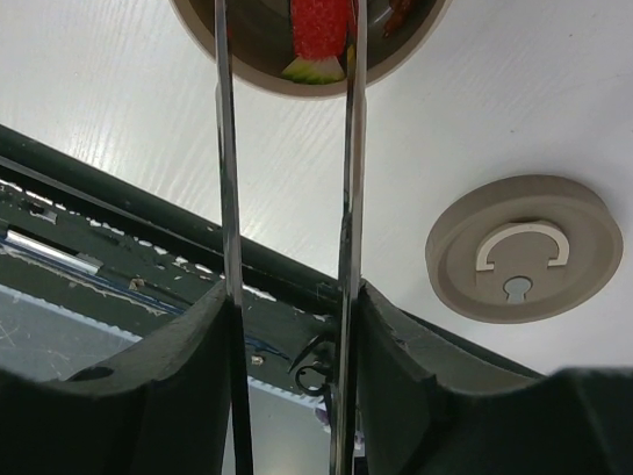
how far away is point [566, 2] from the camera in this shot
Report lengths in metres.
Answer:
~0.21 m
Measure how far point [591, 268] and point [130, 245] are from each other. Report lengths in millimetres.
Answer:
~315 mm
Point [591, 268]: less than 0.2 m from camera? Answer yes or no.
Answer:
no
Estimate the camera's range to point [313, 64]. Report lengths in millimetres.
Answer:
~201 mm
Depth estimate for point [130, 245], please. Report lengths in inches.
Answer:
~13 in
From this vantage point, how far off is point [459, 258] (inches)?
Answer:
~12 in
